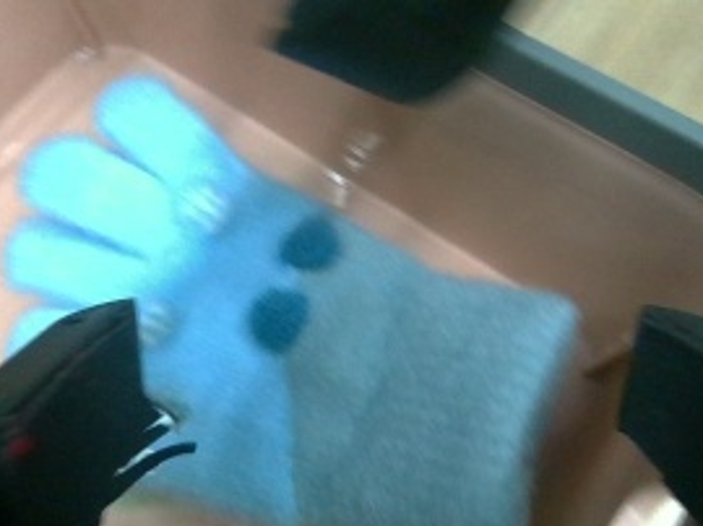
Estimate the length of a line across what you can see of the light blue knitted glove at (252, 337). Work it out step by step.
Physical size: about 12.4 cm
Opposite edges: (33, 220), (529, 486)
Size in pixels = sqrt((529 - 33)^2 + (486 - 220)^2) = 563 px
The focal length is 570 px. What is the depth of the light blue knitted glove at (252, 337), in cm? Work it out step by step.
Depth = focal length * physical size / size in pixels = 570 * 12.4 / 563 = 12.6 cm
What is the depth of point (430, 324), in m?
0.116
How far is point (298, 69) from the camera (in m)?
0.180
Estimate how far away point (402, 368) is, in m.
0.115
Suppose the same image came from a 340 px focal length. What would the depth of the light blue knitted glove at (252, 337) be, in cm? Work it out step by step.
Depth = focal length * physical size / size in pixels = 340 * 12.4 / 563 = 7.5 cm
